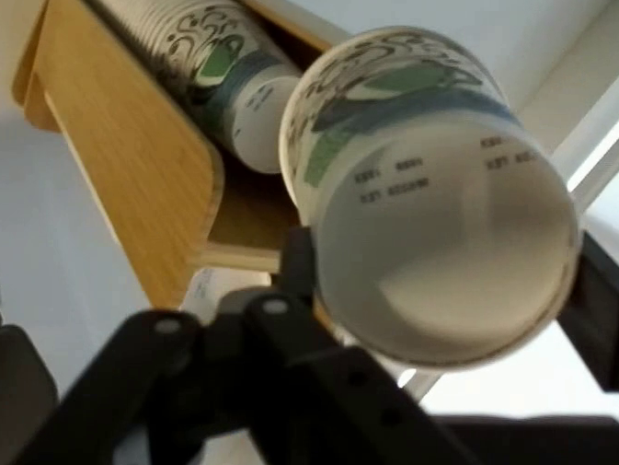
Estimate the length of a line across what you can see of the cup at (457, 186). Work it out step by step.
Physical size ≈ 5.3 cm
Edges: (312, 231), (546, 160)
Size in the image = √((546 − 312)² + (231 − 160)²) = 245 px
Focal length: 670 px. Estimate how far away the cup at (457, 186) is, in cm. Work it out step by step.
Distance from the camera = focal length × physical size / size in the image = 670 × 5.3 / 245 = 14.5 cm
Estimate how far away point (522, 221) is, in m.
0.150
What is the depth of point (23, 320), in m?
0.852
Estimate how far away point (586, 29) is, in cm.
108.8
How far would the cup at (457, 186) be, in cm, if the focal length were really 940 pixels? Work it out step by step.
Distance from the camera = focal length × physical size / size in the image = 940 × 5.3 / 245 = 20.3 cm
